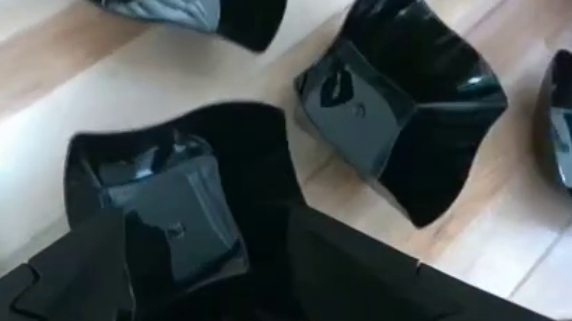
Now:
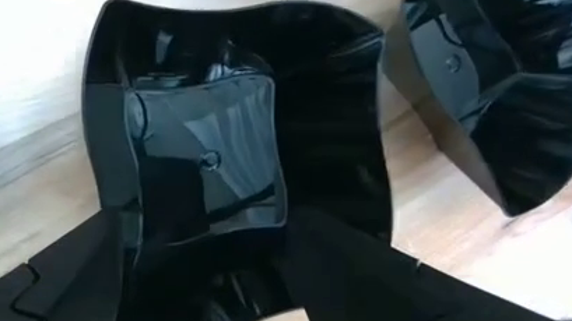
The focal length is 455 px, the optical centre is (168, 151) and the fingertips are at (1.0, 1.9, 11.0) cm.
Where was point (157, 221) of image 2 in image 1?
[141, 289]
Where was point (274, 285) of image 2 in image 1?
[248, 320]
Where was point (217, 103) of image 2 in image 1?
[174, 185]
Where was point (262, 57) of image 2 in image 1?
[203, 141]
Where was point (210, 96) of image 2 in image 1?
[167, 180]
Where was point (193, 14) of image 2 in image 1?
[142, 131]
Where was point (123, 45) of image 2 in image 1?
[90, 160]
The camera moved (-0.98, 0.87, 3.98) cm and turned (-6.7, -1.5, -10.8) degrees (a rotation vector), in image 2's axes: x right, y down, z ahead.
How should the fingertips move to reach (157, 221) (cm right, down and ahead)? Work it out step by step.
In image 1: (141, 289)
Lens distortion: small
Corrected for the turn = (141, 289) rotated by (6.7, 1.5, 10.8) degrees = (134, 227)
Disparity in x = 134 − 157 = -23 px
Pixels from centre = 134 − 168 = -34 px
Depth = (focal length × move right − pixels from centre × move ahead) ÷ disparity = (455 × (-0.98) − (-34) × 3.98) ÷ (-23) = (-445.9 − (-135.32)) ÷ (-23) = -310.58 ÷ (-23) = 13.5 cm
Right of the camera = (x − centre x) × depth ÷ focal length = (157 − 168) × 13.5 ÷ 455 = -0.3 cm
Down from the camera = (y − centre y) × depth ÷ focal length = (221 − 151) × 13.5 ÷ 455 = 2.1 cm
From the fingertips = (right, down, depth) − fingertips = (-0.3, 2.1, 13.5) − (1.0, 1.9, 11.0) = (-1.3, 0.2, 2.5) cm
Between the fingers? no
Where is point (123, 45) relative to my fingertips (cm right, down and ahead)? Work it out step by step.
In image 1: (90, 160)
Lens distortion: small
Corrected for the turn = (90, 160) rotated by (6.7, 1.5, 10.8) degrees = (106, 93)
Disparity in y = 93 − 45 = 48 px
Pixels from centre = 93 − 151 = -58 px
Depth = (focal length × move down − pixels from centre × move ahead) ÷ disparity = (455 × 0.87 − (-58) × 3.98) ÷ 48 = (395.85 − (-230.84)) ÷ 48 = 626.69 ÷ 48 = 13.1 cm
Right of the camera = (x − centre x) × depth ÷ focal length = (123 − 168) × 13.1 ÷ 455 = -1.3 cm
Down from the camera = (y − centre y) × depth ÷ focal length = (45 − 151) × 13.1 ÷ 455 = -3.1 cm
From the fingertips = (right, down, depth) − fingertips = (-1.3, -3.1, 13.1) − (1.0, 1.9, 11.0) = (-2.3, -5.0, 2.1) cm
Between the fingers? no
